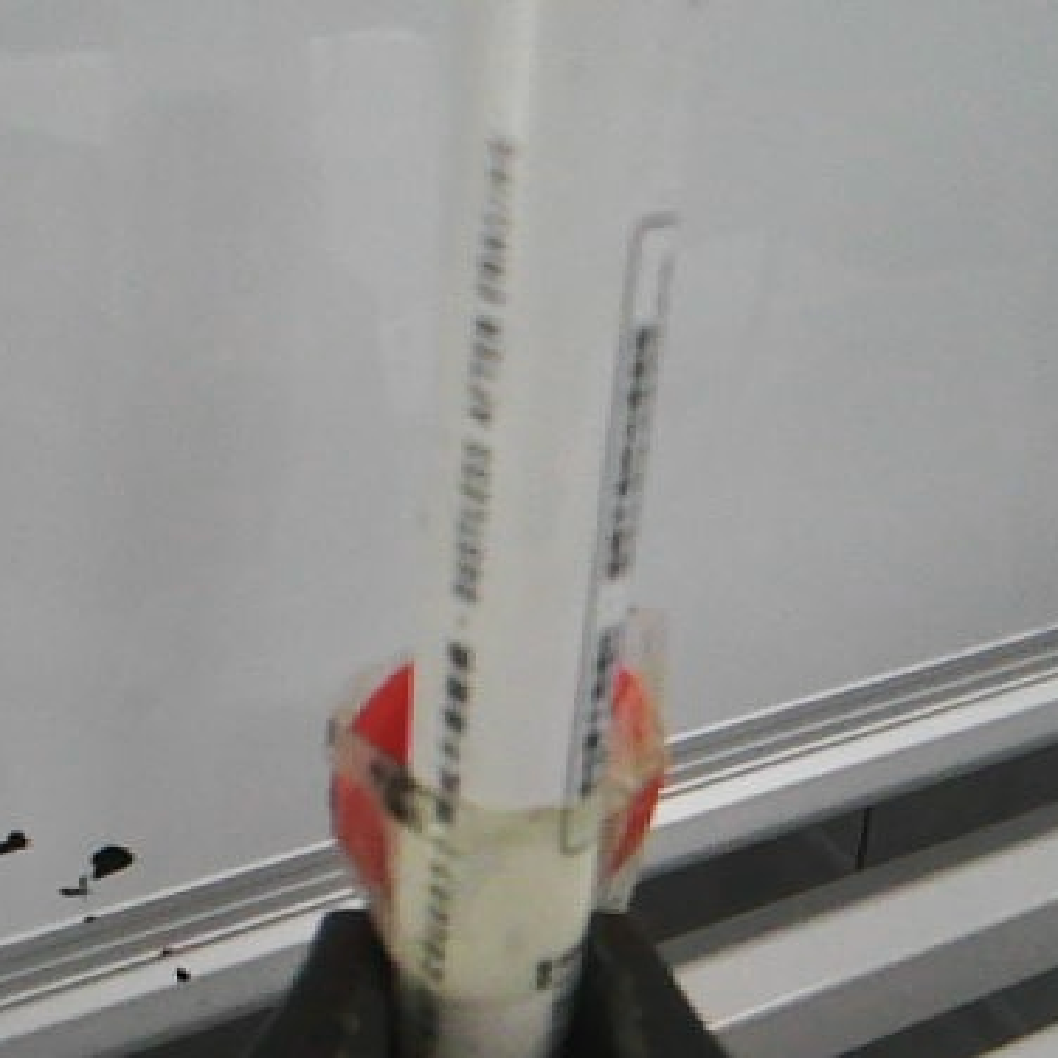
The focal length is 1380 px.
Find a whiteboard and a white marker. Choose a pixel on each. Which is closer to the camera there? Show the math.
Whiteboard: pixel (12, 322), depth ~ 12.7 cm
White marker: pixel (561, 260), depth ~ 8.4 cm
Compare the depths: 8.4 < 12.7
Closer to the camera: white marker
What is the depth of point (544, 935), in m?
0.10
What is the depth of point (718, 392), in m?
0.17
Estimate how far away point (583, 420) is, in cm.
8.8
